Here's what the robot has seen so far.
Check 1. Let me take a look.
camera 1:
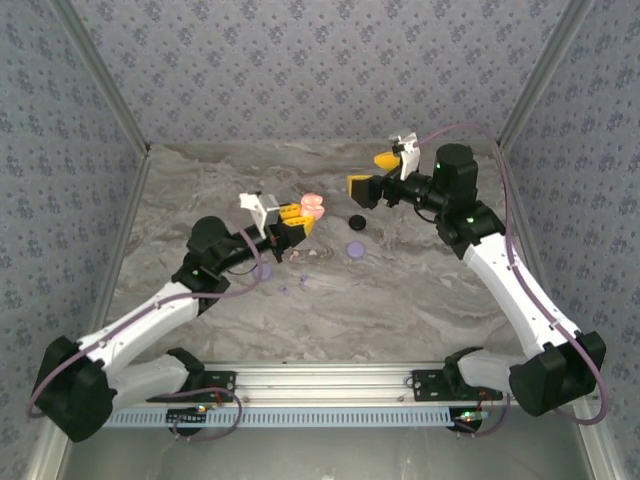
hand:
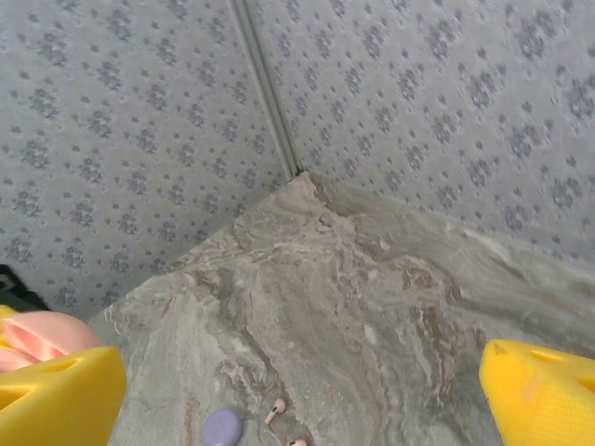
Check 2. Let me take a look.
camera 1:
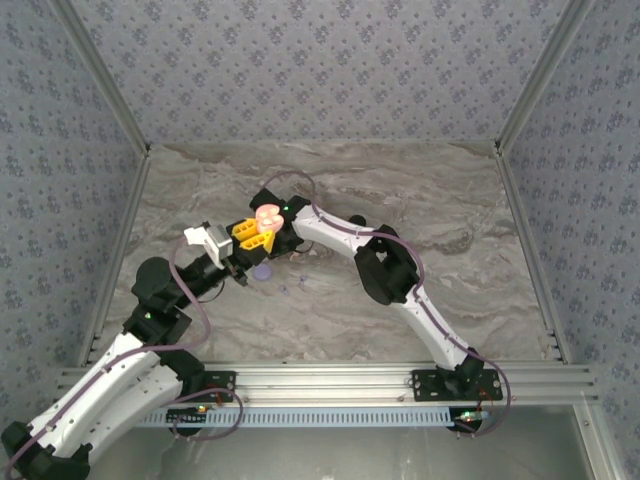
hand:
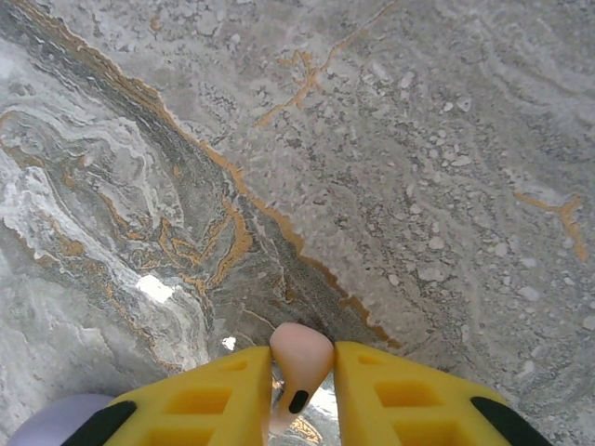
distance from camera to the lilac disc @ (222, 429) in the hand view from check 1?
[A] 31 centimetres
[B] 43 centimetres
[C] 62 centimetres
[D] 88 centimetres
B
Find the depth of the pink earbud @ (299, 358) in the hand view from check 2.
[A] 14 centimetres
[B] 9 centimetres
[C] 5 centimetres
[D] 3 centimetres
B
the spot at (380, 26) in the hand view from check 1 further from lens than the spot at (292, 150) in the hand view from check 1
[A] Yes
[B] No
B
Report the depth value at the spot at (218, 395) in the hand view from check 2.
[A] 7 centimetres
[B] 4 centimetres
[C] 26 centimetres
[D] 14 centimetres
A
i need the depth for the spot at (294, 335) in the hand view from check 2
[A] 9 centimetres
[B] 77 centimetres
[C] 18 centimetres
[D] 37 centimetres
A
